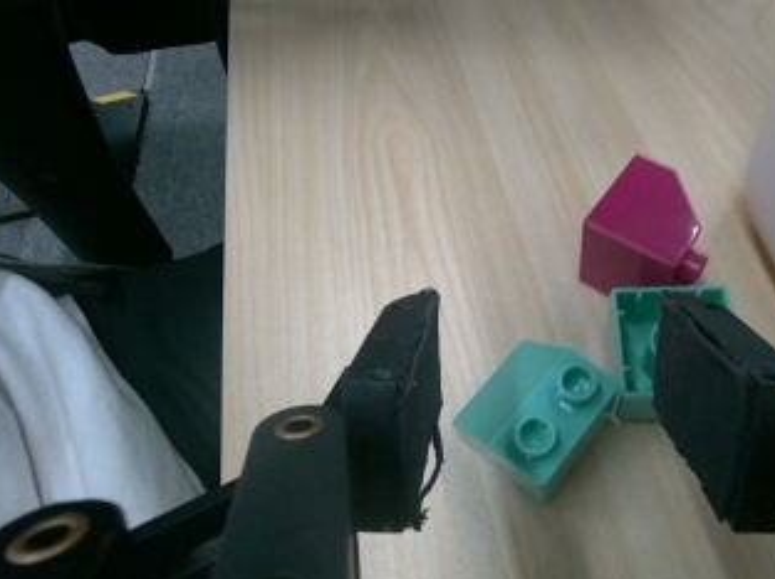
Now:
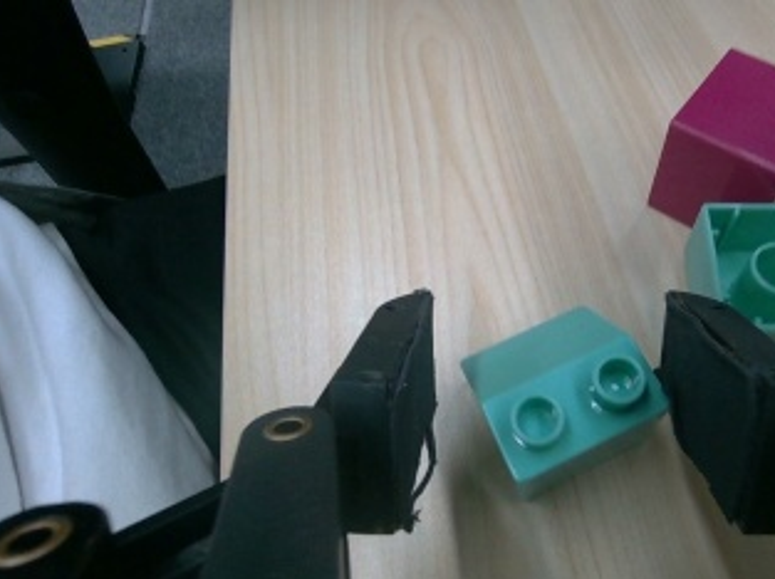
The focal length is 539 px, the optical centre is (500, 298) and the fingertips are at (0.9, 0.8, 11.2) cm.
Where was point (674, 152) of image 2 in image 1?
[590, 243]
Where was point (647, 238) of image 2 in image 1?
[578, 311]
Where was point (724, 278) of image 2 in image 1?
[637, 346]
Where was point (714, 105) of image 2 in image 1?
[620, 205]
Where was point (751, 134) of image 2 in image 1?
[648, 230]
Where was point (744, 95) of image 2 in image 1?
[644, 196]
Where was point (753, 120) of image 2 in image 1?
[651, 217]
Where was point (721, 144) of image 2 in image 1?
[624, 240]
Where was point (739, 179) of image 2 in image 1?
[645, 263]
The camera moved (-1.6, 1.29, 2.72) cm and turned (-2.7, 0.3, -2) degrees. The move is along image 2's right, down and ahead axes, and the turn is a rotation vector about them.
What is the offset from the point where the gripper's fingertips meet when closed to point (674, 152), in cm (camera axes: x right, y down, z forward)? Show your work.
Match in image 1: (590, 243)
Lens distortion: small
Corrected for the turn = (590, 243) rotated by (2.7, -0.3, 2) degrees = (590, 220)
Parallax in x = 590 - 674 = -84 px
Pixels from centre = 590 - 500 = 90 px
Depth = (focal length * move right - pixels from centre * move ahead) / parallax = (539 * (-1.6) - 90 * 2.72) / (-84) = (-862.4 - 244.8) / (-84) = -1107.2 / (-84) = 13.2 cm
Right of the camera = (x - centre x) * depth / focal length = (674 - 500) * 13.2 / 539 = 4.3 cm
Down from the camera = (y - centre y) * depth / focal length = (152 - 298) * 13.2 / 539 = -3.6 cm
From the fingertips = (right, down, depth) - fingertips = (4.3, -3.6, 13.2) - (0.9, 0.8, 11.2) = (3.4, -4.4, 2.0) cm
Would the fingertips close on that exact spot? no
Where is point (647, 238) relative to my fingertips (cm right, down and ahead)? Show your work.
Match in image 1: (578, 311)
Lens distortion: small
Corrected for the turn = (578, 311) rotated by (2.7, -0.3, 2) degrees = (575, 288)
Parallax in x = 575 - 647 = -72 px
Pixels from centre = 575 - 500 = 75 px
Depth = (focal length * move right - pixels from centre * move ahead) / parallax = (539 * (-1.6) - 75 * 2.72) / (-72) = (-862.4 - 204) / (-72) = -1066.4 / (-72) = 14.8 cm
Right of the camera = (x - centre x) * depth / focal length = (647 - 500) * 14.8 / 539 = 4.0 cm
Down from the camera = (y - centre y) * depth / focal length = (238 - 298) * 14.8 / 539 = -1.6 cm
From the fingertips = (right, down, depth) - fingertips = (4.0, -1.6, 14.8) - (0.9, 0.8, 11.2) = (3.1, -2.4, 3.6) cm
Would the fingertips close on that exact spot? no
